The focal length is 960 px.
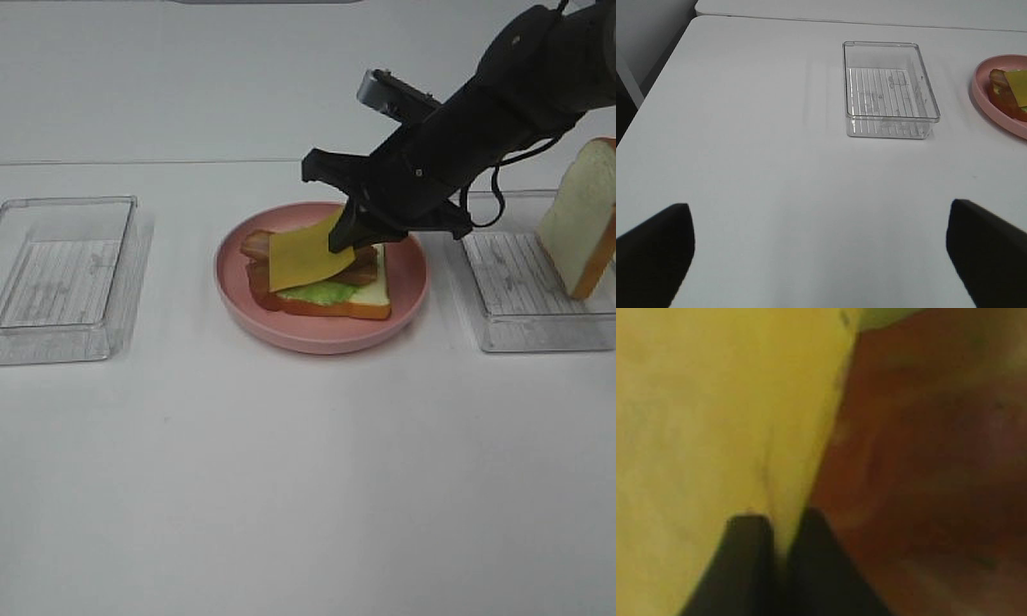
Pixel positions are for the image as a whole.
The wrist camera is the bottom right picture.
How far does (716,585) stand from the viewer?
10.3cm

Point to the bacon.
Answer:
[967, 473]

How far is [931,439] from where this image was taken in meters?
0.177

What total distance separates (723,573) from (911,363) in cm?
8.3

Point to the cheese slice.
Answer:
[705,424]

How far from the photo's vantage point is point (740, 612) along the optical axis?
0.316 feet

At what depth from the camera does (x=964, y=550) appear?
17.8cm

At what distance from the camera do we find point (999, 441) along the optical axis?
0.173m

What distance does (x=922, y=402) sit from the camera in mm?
178

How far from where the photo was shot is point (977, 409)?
0.174m

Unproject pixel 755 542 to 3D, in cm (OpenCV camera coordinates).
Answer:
(-0.8, 1.0, 11.4)

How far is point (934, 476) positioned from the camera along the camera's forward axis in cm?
17.8

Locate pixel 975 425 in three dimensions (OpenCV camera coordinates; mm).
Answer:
(28, -7, 174)
